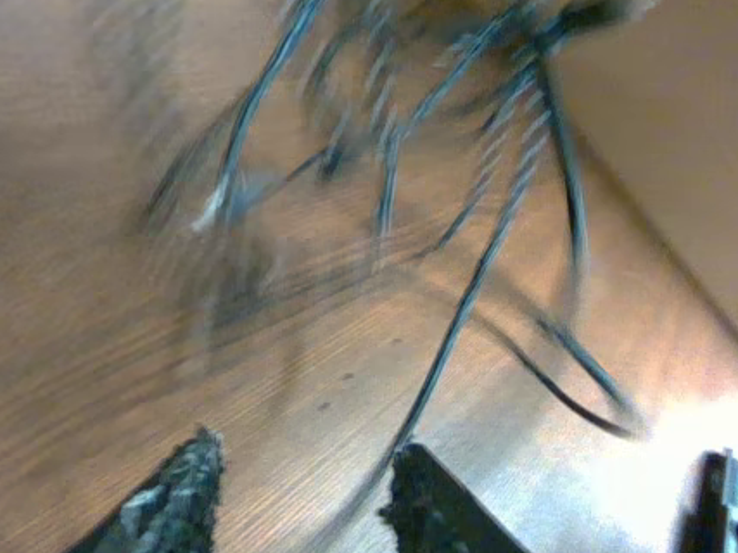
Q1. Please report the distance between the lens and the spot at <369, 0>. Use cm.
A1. 66.0 centimetres

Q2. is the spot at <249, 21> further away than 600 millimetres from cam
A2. No

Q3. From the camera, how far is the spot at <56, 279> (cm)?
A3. 25.2 centimetres

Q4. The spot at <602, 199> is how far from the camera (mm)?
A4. 796 millimetres

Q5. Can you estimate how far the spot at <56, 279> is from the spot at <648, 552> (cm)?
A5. 45.4 centimetres

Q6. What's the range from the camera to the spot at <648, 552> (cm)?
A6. 44.2 centimetres

